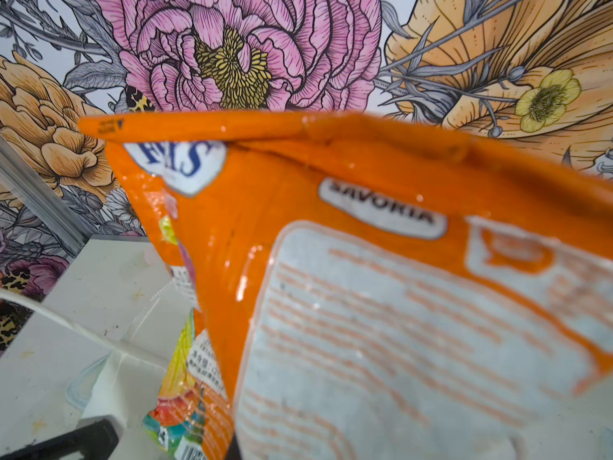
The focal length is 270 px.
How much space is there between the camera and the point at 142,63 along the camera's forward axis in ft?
1.126

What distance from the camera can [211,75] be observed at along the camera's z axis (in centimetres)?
34.9

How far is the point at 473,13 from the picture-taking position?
0.956ft

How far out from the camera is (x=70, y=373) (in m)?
0.406

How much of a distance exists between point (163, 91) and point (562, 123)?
512mm

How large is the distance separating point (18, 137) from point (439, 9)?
651mm

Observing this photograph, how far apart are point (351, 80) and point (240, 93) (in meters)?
0.144

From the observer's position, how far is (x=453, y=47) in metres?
0.312

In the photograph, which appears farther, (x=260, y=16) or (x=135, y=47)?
(x=135, y=47)

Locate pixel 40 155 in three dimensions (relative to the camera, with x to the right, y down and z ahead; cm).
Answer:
(-48.1, -12.6, 45.8)

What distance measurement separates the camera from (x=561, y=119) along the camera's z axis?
0.355m

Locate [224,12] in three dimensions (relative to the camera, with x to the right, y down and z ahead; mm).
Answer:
(-92, -224, 303)

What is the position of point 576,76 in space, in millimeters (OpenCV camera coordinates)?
(291, -155, 322)

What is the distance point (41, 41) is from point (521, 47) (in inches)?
22.36

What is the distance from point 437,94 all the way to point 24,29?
52.0 centimetres

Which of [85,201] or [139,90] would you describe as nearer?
[139,90]

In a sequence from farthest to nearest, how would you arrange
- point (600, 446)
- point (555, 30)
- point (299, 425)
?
point (600, 446)
point (555, 30)
point (299, 425)

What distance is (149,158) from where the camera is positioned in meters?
0.064

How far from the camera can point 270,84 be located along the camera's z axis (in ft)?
1.151

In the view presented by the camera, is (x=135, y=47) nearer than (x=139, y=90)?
Yes

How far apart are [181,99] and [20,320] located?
21.00 inches

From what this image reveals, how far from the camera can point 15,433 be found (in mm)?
355

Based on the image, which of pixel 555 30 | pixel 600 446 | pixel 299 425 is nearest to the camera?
pixel 299 425
